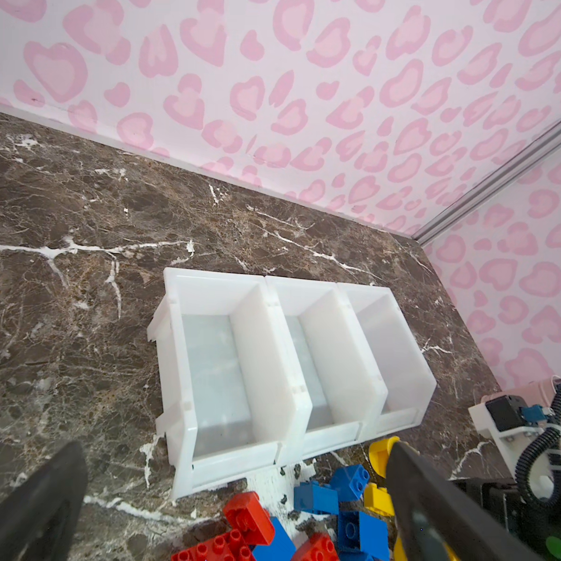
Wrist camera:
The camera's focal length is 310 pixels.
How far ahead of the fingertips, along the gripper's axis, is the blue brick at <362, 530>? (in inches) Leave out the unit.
4.4

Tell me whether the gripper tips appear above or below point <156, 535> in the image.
above

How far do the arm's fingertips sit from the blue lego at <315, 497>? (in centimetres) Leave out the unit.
27.7

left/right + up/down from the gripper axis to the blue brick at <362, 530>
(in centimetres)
right 12.7, down 26.4

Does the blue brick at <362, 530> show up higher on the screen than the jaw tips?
no

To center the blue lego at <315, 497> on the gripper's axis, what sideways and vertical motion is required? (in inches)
right 3.1, down 9.2

